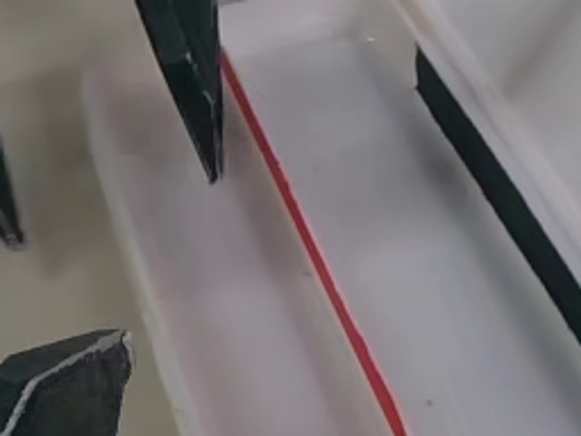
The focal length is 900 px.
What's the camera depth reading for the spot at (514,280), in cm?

about 19.8 cm

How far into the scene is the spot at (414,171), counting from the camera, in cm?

about 21.9 cm

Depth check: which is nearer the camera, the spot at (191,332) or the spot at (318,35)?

the spot at (191,332)

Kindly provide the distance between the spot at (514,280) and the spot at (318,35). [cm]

about 9.1 cm

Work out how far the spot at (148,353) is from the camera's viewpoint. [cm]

about 20.0 cm

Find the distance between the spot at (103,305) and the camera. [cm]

about 20.9 cm

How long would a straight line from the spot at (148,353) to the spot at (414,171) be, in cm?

about 7.6 cm

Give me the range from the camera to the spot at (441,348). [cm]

about 19.1 cm

